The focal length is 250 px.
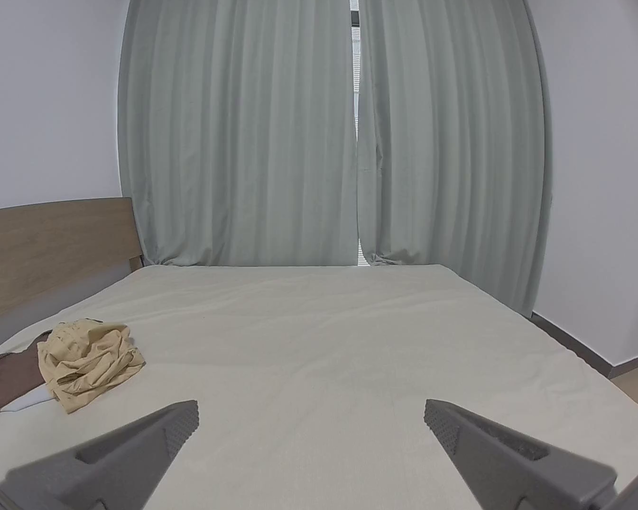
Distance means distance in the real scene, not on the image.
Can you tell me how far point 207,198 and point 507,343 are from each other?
5.111ft

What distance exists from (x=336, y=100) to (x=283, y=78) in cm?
32.3

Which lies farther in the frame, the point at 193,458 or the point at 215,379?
the point at 215,379

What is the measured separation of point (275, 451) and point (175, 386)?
28.4 cm

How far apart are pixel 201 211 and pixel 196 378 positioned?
3.797 ft

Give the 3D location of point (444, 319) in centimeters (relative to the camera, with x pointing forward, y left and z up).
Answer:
(75.3, -42.2, -20.9)

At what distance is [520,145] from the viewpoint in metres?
1.250

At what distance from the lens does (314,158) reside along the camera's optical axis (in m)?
1.345

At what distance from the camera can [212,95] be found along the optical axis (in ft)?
4.016

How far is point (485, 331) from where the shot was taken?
66.8cm

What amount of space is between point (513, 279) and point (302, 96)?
5.797 ft

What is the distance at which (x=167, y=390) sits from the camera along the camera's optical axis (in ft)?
1.396

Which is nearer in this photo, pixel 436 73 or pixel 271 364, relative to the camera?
pixel 271 364

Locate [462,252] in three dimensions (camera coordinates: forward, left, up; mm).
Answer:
(1462, -927, 28)

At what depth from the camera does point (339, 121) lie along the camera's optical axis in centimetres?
130.0

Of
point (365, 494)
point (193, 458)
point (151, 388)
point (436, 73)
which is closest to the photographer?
point (365, 494)

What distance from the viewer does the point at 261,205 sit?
1422 millimetres

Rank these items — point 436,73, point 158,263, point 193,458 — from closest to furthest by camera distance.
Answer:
point 193,458 → point 436,73 → point 158,263

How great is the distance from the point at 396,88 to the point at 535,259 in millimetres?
1451

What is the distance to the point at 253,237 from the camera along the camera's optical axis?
1.472 m

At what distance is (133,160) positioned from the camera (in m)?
1.279

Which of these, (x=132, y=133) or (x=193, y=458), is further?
(x=132, y=133)

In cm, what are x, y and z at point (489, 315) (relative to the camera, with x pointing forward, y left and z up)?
(77.3, -62.7, -20.9)
